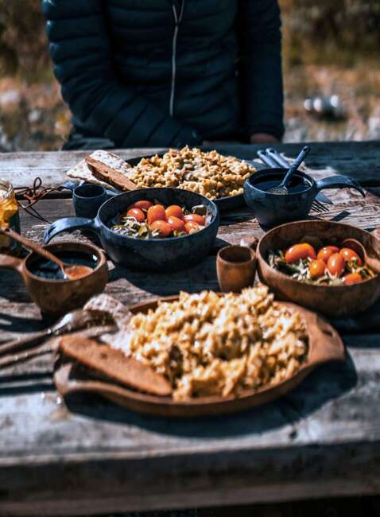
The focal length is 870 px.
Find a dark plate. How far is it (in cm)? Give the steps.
Position in the image: (222, 200)
Edge pixels: (129, 159), (243, 196)
Span in the image = sqrt((243 - 129)^2 + (196 - 159)^2) = 120 px
True span ≈ 16.6 cm
Distance = focal length * true span / span in the image = 870 * 16.6 / 120 = 120.4 cm
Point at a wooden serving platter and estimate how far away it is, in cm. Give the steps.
Position in the image: (214, 404)
Edge pixels: (61, 394), (343, 354)
Span in the image = sqrt((343 - 61)^2 + (394 - 354)^2) = 285 px
True span ≈ 27.9 cm
Distance = focal length * true span / span in the image = 870 * 27.9 / 285 = 85.2 cm
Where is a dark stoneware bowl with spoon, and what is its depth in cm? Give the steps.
Position in the image: (292, 199)
Edge pixels: (246, 202), (358, 184)
Span in the image = sqrt((358 - 246)^2 + (202 - 184)^2) = 113 px
True span ≈ 14.9 cm
Distance = focal length * true span / span in the image = 870 * 14.9 / 113 = 114.7 cm
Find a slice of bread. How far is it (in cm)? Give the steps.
Position in the image: (114, 364)
Edge pixels: (60, 339), (171, 391)
Span in the image = sqrt((171 - 60)^2 + (391 - 339)^2) = 123 px
True span ≈ 12.3 cm
Distance = focal length * true span / span in the image = 870 * 12.3 / 123 = 87.0 cm
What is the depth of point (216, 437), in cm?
82.9
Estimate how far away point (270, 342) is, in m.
0.892
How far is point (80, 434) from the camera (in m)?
0.834
